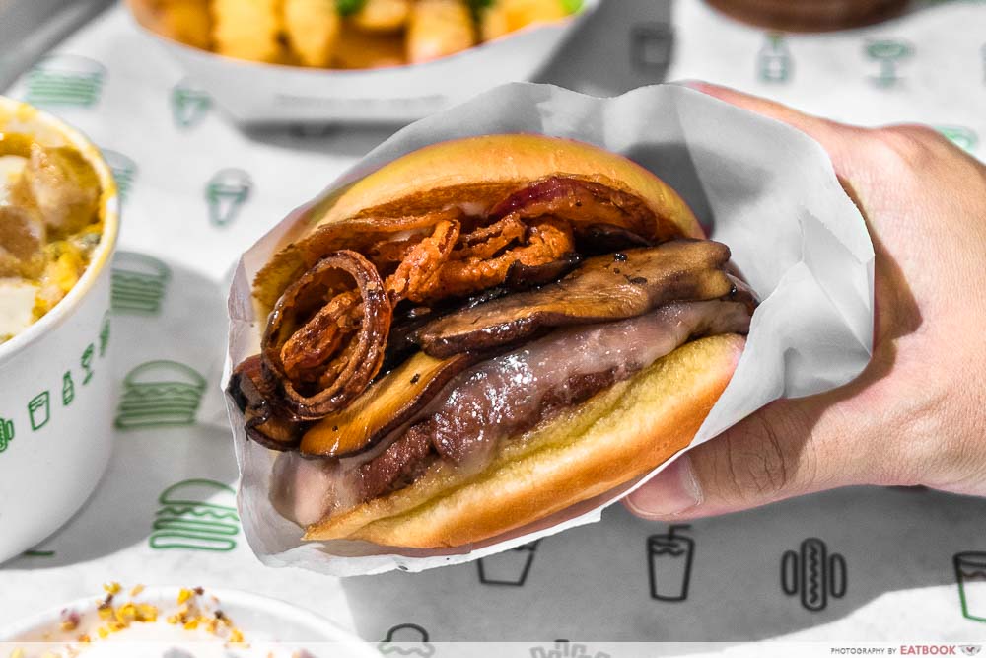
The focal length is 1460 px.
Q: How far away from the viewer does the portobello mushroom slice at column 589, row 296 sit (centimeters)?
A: 30.1 centimeters.
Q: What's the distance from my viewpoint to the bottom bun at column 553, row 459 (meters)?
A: 0.297 meters.
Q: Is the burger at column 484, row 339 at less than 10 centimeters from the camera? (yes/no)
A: No.
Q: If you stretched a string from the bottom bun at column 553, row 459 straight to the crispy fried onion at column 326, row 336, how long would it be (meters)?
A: 0.054 meters.
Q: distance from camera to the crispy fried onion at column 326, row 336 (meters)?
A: 0.306 meters.
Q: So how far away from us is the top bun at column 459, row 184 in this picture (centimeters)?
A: 30.5 centimeters.
